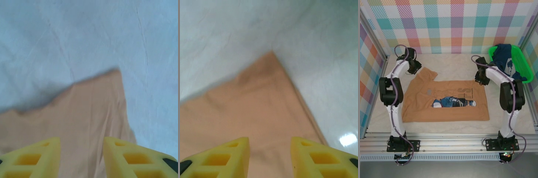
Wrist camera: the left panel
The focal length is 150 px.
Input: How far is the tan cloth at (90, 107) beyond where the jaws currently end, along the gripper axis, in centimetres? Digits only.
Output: 8.1
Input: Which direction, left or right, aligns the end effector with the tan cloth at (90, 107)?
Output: right
